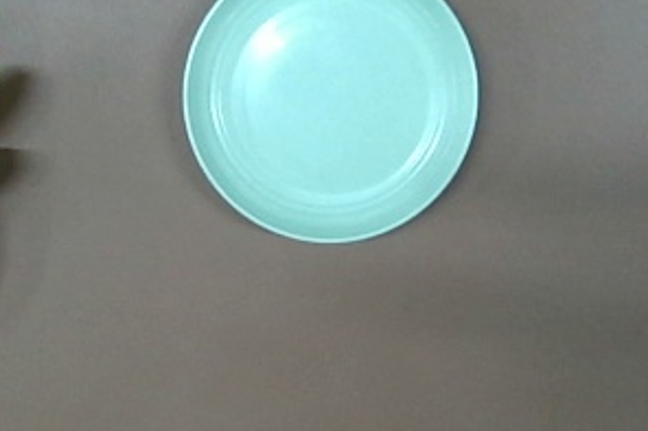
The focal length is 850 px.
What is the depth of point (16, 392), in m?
0.639
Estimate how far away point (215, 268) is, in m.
0.618
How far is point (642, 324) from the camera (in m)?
0.615
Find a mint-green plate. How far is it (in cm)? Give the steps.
Location: (331, 84)
Opposite edges: (184, 95), (476, 95)
Size in the image = 476 - 184 = 292 px
Real size ≈ 19.7 cm
Distance = focal length · real size / size in the image = 850 · 19.7 / 292 = 57.3 cm
